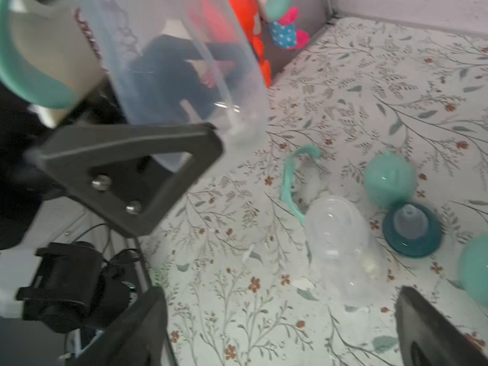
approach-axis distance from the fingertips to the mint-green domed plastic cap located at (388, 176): 24.4 centimeters
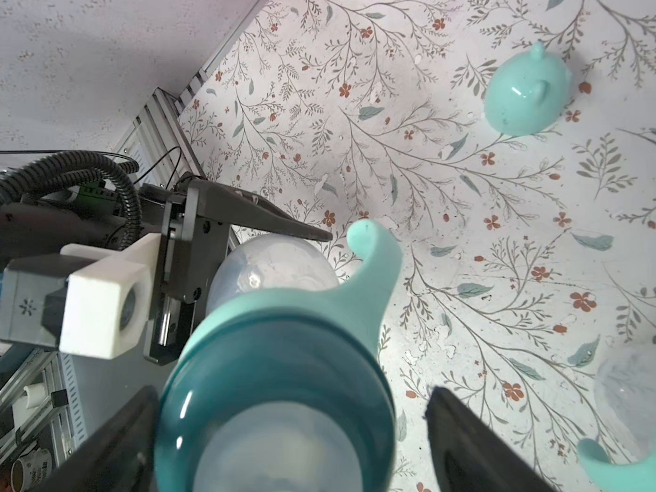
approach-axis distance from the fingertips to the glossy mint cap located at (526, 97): 23.6 centimeters
